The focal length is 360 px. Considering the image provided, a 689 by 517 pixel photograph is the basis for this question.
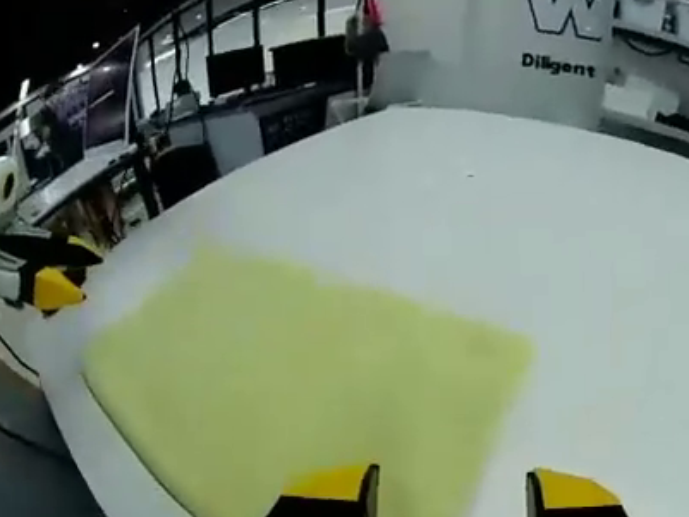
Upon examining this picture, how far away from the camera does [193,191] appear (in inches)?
100.97

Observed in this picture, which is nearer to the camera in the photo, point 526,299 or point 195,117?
point 526,299

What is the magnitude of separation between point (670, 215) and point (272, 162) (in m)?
0.730

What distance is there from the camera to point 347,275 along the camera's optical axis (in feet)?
1.115

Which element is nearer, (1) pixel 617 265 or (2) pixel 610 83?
(1) pixel 617 265

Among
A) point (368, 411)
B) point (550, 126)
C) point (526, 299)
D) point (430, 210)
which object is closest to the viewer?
point (368, 411)

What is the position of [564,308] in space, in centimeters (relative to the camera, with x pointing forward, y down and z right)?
(25.5, 3.8, 17.7)

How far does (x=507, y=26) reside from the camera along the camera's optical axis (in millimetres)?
2044

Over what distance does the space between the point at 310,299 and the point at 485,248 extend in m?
0.181

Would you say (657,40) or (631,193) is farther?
(657,40)

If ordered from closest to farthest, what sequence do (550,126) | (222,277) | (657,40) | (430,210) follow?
(222,277), (430,210), (550,126), (657,40)

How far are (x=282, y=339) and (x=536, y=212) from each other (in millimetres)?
335

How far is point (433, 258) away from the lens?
1.132 ft

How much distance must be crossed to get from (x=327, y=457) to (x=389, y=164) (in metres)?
0.513

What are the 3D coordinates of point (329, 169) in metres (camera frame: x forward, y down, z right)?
(0.628, -0.156, -0.032)

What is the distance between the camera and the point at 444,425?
0.191m

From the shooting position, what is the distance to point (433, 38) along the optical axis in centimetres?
219.5

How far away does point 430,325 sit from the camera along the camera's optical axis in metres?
0.264

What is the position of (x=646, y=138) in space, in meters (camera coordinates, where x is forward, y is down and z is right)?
(1.670, -0.887, 1.865)

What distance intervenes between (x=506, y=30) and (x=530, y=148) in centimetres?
213.4

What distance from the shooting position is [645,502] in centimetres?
11.1

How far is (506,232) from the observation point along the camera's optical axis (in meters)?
0.369

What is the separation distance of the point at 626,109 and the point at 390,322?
2051 millimetres
